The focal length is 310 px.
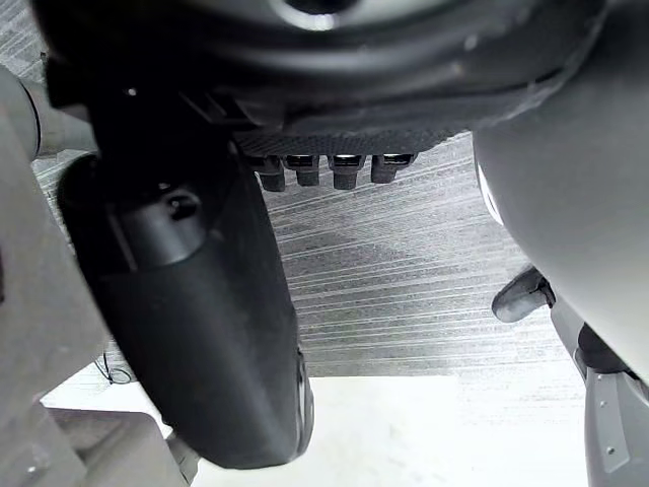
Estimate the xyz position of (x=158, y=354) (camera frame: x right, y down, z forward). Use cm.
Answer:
(-3.1, 1.9, 5.5)

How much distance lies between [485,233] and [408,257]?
6.42 inches

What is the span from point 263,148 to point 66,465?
13.7cm

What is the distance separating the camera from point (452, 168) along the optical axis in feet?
1.966

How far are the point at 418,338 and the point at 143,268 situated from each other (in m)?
0.772

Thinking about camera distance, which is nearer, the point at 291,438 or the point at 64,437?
the point at 291,438

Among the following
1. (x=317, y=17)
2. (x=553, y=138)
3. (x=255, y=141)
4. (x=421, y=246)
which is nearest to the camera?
(x=317, y=17)

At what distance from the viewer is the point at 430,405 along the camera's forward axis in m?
0.661

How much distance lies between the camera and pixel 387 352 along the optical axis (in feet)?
2.563

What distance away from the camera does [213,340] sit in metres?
0.057

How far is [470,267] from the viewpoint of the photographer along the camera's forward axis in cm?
65.6

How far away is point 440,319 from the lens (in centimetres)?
71.4

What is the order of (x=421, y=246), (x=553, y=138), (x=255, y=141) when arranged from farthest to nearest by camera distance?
1. (x=421, y=246)
2. (x=553, y=138)
3. (x=255, y=141)

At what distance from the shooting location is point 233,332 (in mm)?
59

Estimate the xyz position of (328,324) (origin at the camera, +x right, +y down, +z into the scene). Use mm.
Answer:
(-6, 200, 804)

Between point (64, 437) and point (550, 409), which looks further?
point (550, 409)

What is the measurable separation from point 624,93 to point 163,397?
11.9cm

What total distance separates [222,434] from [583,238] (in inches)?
4.89

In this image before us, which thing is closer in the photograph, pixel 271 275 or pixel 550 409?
pixel 271 275

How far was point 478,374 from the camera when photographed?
0.734 m

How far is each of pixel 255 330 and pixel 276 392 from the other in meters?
0.020

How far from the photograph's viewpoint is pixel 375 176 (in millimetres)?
126

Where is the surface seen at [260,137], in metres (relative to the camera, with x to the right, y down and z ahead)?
(-0.014, -0.023, 0.063)
